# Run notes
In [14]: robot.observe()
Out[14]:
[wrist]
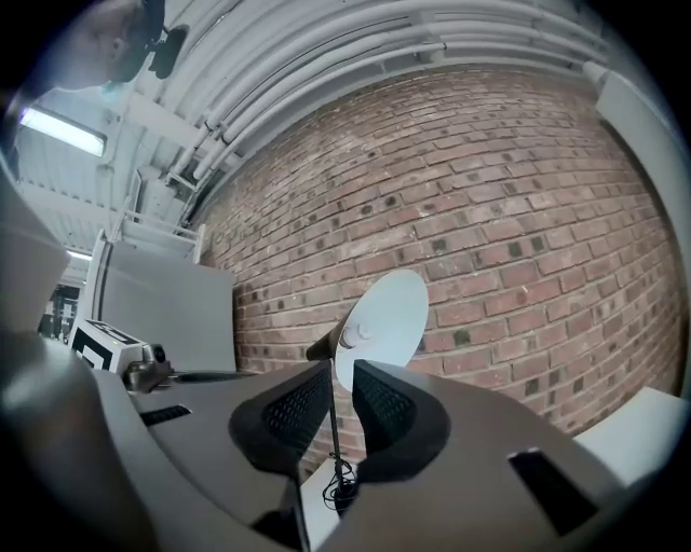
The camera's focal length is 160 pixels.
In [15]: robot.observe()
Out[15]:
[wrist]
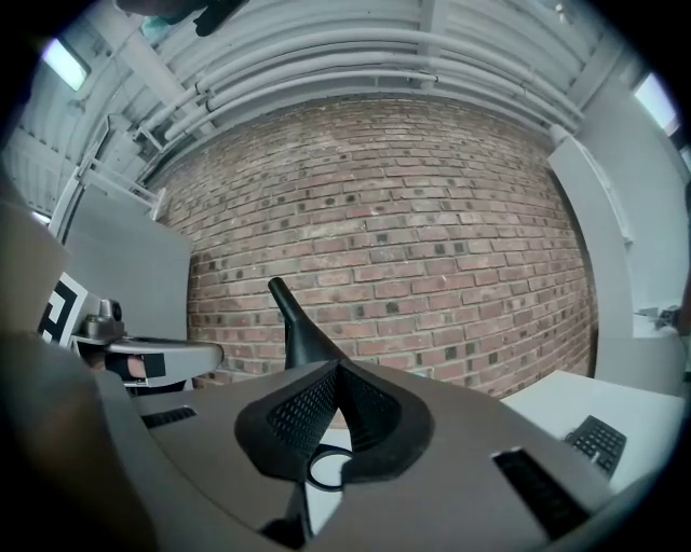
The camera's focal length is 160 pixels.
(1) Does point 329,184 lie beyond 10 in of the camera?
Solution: yes
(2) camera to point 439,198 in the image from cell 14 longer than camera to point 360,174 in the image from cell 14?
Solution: no
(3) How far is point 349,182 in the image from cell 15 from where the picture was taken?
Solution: 23.3 in
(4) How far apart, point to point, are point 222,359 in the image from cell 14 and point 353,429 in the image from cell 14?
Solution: 21.0 in
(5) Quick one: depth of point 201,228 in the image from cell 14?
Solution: 35.8 in
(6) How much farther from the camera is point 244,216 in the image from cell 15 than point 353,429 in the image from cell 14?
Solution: 9.0 in
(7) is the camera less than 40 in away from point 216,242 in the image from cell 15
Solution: yes
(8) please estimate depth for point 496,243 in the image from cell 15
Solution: 19.5 in
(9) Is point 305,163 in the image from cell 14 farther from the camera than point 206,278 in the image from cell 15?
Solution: yes
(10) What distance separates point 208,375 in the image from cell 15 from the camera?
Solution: 19.9 in
